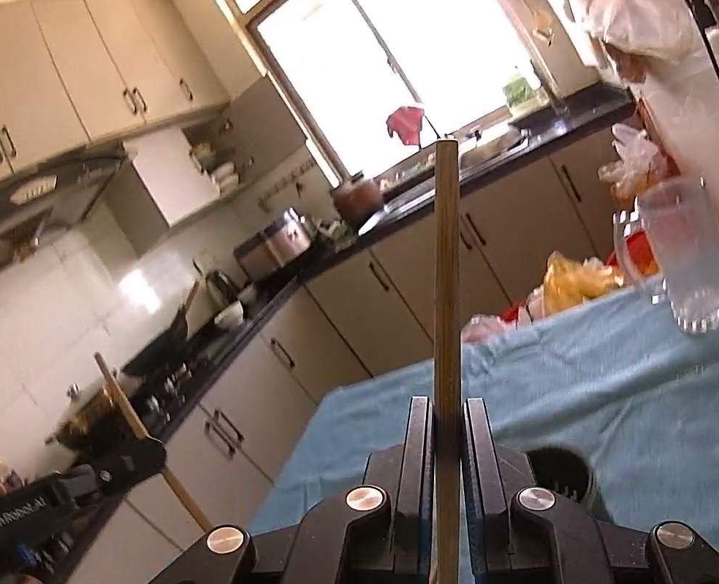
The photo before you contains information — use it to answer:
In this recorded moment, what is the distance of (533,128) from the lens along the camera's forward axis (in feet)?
5.08

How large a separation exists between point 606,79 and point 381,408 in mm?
1507

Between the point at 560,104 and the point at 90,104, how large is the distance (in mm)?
1897

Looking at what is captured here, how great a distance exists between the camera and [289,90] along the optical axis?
2.15 metres

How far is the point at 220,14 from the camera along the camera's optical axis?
1.99 meters

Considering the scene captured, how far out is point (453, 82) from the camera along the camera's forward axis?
1.86 meters

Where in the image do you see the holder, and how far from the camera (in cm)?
(565, 479), 26.0 cm

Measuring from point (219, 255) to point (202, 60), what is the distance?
1065mm

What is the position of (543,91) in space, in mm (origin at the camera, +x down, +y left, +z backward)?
(-871, -757, -1670)

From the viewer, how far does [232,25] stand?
78.57 inches

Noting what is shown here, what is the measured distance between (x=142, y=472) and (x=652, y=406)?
40.8 cm

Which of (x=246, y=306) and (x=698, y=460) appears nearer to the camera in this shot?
(x=698, y=460)

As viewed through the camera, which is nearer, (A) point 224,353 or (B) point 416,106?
(A) point 224,353

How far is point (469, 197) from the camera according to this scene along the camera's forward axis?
146.3cm

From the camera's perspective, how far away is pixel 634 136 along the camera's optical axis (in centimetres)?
96.6

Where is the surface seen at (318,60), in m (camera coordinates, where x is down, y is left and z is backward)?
(-1.156, 0.243, -2.044)

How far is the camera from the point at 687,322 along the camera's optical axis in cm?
38.9

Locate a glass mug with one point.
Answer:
(693, 257)
